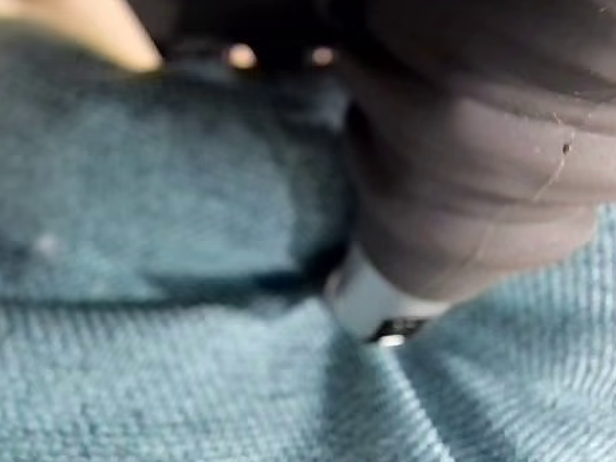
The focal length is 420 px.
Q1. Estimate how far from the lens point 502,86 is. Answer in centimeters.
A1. The camera is 5.6 cm from point 502,86.

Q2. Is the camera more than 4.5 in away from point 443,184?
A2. no

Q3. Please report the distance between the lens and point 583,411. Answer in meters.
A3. Roughly 0.075 m.

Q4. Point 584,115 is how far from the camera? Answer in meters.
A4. Looks like 0.055 m.

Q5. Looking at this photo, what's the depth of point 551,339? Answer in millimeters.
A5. About 77 mm from the camera.

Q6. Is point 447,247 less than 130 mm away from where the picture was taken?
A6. yes

